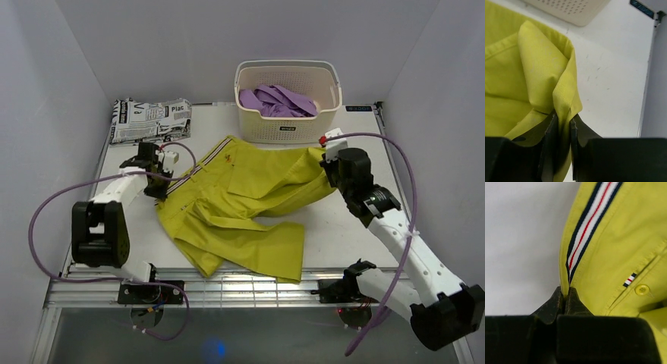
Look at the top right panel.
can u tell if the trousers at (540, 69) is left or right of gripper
Left

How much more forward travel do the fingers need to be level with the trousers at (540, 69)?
3 cm

